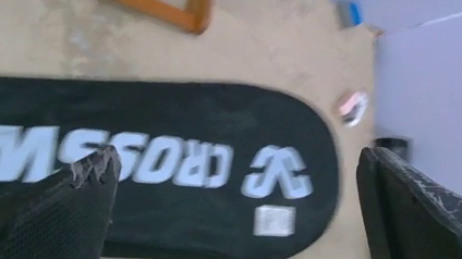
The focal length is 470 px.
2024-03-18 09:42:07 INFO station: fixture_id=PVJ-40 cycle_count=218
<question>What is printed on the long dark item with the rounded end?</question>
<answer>White lettering and a logo</answer>
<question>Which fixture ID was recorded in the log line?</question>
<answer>The recorded fixture ID is PVJ-40.</answer>
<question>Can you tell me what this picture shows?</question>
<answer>A long black mat-like item with white lettering lies on a pale, speckled surface between two dark gripper fingers, with a few small blurry objects and part of an orange-brown object around it.</answer>
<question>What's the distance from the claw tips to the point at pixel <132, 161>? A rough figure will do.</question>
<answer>13 inches.</answer>
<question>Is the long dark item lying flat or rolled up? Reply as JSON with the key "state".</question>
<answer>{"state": "lying flat"}</answer>
